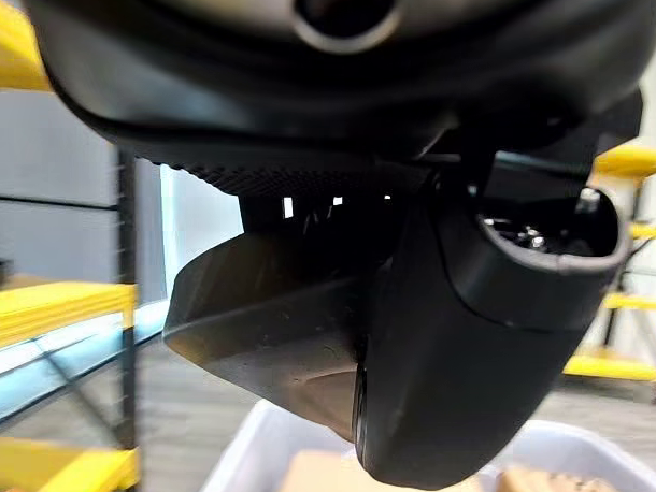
### Estimate how far from the lens pixel x=227, y=181 is. (Unit: inches) Roughly is fine.
approximately 3 inches

### does the camera sit more than 4 inches from pixel x=489, y=47
no

### What's the depth of pixel x=457, y=408 in this frame, in inches? Roughly is fine.
approximately 3 inches

